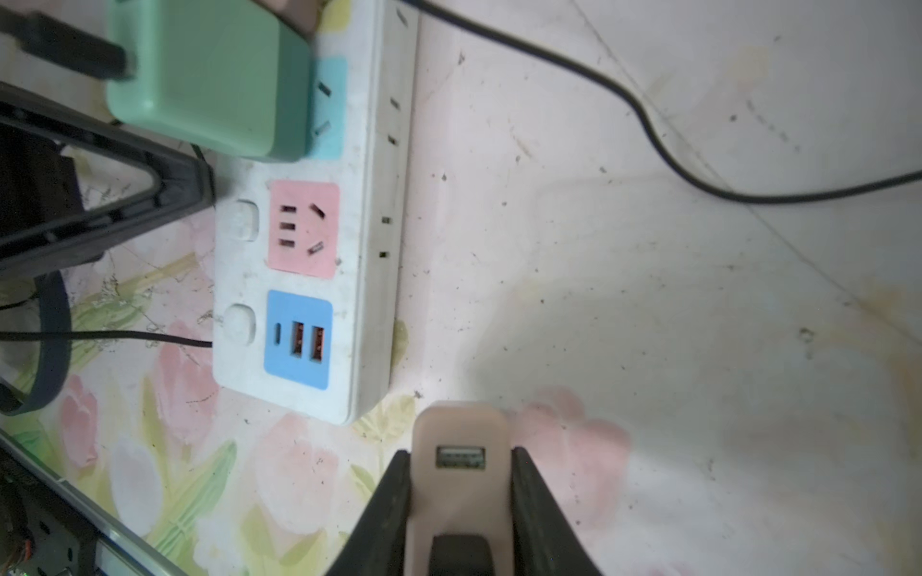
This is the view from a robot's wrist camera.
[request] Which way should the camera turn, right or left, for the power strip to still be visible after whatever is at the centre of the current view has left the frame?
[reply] left
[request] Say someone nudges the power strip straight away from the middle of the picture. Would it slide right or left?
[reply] left
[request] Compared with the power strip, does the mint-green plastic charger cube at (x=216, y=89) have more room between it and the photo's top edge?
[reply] no
